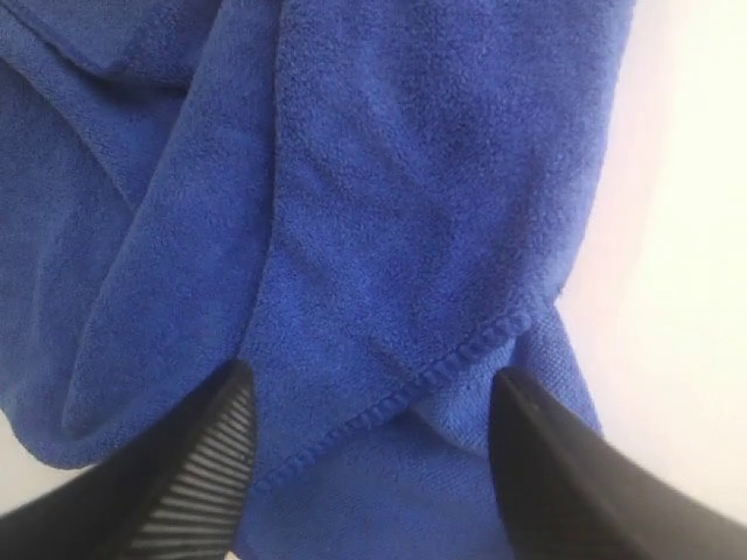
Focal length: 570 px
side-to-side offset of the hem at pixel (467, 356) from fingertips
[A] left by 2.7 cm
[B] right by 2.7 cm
B

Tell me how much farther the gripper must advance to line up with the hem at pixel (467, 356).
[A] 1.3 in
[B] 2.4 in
A

